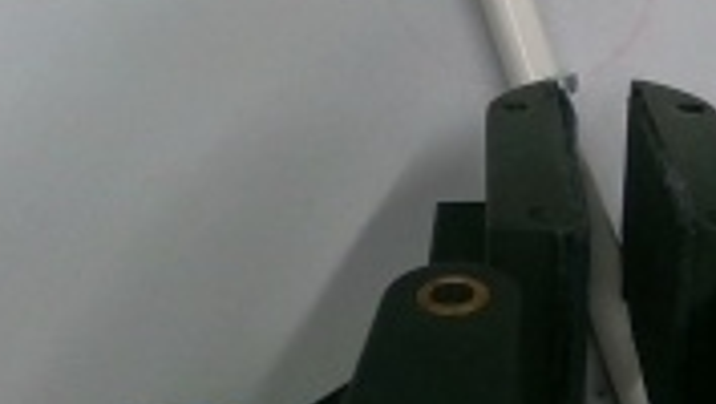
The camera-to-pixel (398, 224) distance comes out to 0.12 m.
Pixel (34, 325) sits 0.12 m from the camera.
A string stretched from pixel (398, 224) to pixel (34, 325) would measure 0.05 m.
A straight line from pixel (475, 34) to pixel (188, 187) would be 0.04 m long.
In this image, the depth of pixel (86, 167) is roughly 0.12 m.
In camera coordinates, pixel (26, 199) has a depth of 0.12 m.
